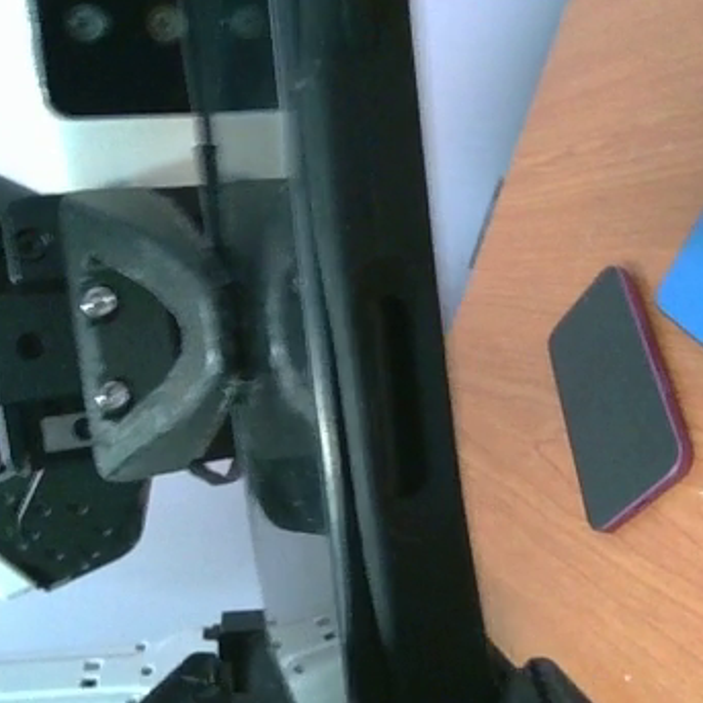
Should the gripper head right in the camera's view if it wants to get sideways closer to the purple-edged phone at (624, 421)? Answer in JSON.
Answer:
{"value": "yes"}
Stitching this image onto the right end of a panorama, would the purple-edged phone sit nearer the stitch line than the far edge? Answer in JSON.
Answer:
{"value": "no"}
